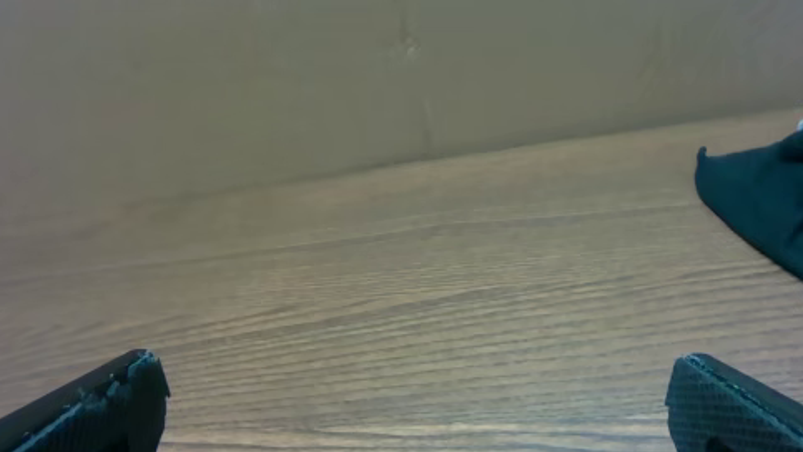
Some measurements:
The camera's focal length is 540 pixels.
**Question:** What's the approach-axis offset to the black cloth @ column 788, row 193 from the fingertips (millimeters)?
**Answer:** approx. 300 millimeters

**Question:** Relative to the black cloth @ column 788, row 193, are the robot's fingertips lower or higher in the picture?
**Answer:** lower

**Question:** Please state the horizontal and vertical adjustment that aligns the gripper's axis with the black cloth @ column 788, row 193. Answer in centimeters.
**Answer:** right: 28.4 centimeters; down: 10.5 centimeters

